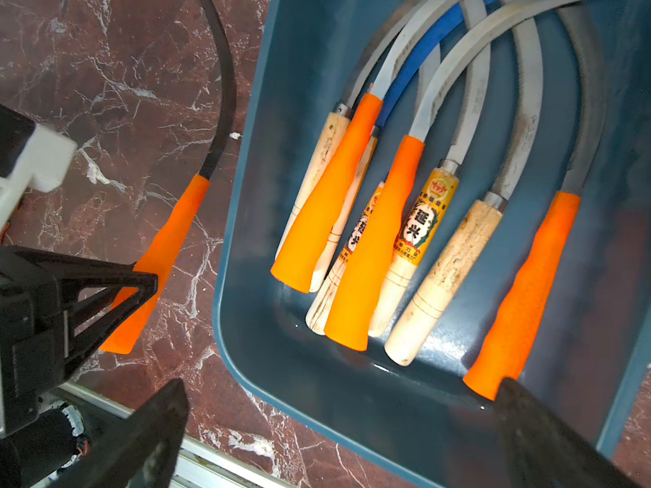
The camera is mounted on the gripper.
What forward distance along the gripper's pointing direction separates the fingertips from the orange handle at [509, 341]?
approximately 0.095 m
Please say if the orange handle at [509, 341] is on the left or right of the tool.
right
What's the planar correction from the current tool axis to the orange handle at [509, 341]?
0.118 m to the right and 0.080 m down
